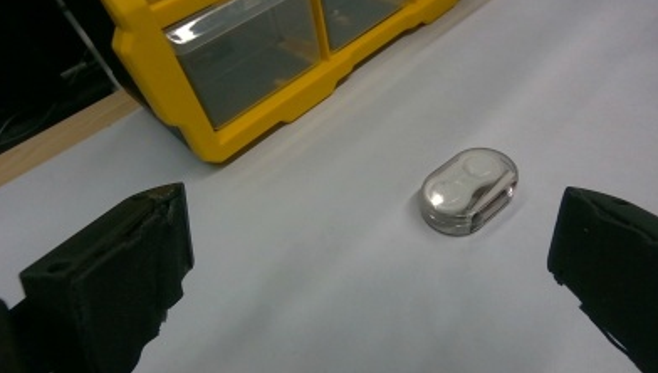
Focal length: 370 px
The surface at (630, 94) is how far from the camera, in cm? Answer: That's 26.8 centimeters.
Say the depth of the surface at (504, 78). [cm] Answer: 30.3 centimeters, roughly.
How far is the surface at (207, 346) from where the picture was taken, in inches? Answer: Around 7.7 inches.
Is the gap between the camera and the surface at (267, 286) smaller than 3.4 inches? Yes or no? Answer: no
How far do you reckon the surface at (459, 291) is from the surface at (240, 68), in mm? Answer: approx 206 millimeters
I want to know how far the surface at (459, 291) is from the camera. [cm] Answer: Looks like 19.3 centimeters.
